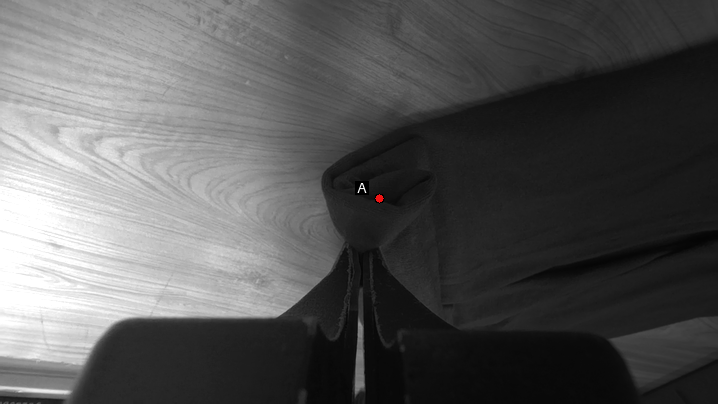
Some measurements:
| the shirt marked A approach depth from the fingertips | 1.9 cm |
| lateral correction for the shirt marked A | Right 0.7 cm |
